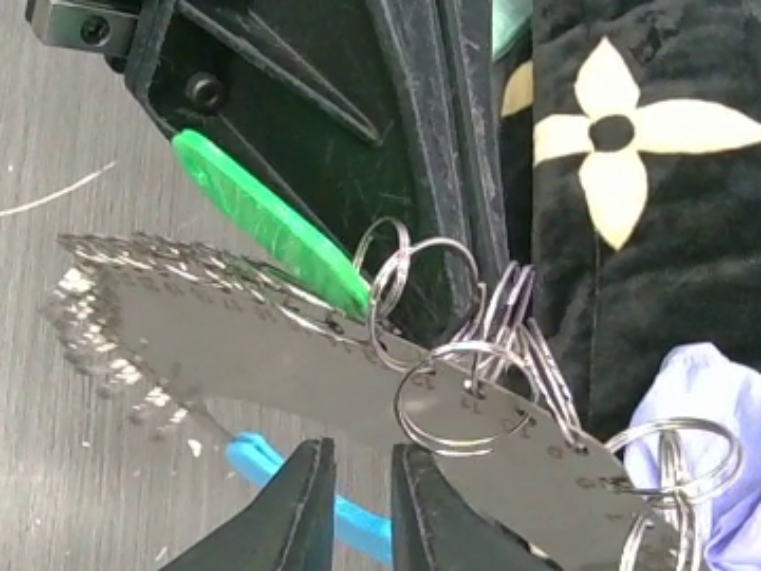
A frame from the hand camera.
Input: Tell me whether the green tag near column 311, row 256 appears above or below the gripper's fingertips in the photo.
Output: Above.
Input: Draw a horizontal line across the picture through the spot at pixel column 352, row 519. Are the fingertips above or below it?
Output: Above.
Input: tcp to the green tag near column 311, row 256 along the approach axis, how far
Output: Around 2.3 cm.
